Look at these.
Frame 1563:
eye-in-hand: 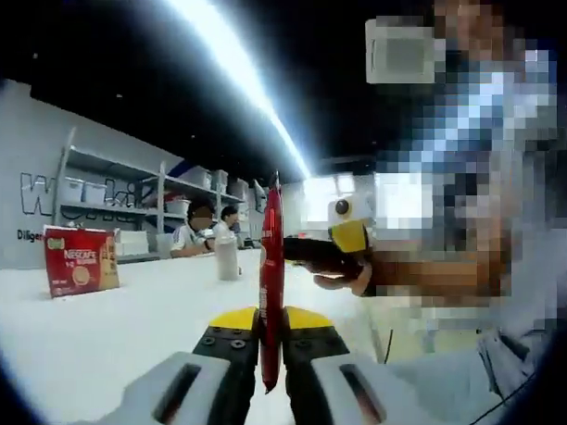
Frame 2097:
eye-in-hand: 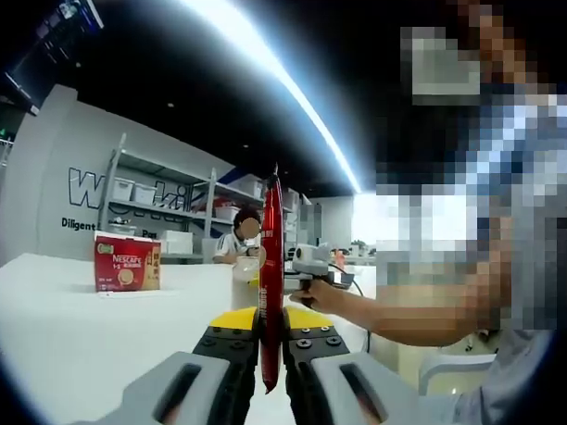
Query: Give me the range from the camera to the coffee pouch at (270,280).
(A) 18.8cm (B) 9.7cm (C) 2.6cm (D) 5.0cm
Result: B
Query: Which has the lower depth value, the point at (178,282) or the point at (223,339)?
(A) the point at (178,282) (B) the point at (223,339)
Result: B
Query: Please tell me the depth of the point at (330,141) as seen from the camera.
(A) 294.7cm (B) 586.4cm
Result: A
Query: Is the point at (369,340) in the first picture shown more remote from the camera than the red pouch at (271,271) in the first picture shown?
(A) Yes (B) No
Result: A
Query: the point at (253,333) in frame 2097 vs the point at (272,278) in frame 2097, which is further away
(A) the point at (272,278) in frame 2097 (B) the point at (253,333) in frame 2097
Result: A
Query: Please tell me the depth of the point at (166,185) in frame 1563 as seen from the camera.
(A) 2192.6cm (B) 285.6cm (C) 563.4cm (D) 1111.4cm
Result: B
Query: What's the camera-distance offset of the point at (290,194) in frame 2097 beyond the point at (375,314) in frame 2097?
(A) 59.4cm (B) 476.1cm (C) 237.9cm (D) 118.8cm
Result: B
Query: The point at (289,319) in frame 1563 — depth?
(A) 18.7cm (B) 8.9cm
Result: B
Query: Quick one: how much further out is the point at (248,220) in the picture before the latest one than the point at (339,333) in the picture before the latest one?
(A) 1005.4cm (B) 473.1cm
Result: B
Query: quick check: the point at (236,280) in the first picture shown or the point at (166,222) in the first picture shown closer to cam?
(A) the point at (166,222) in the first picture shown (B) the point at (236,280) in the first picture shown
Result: B
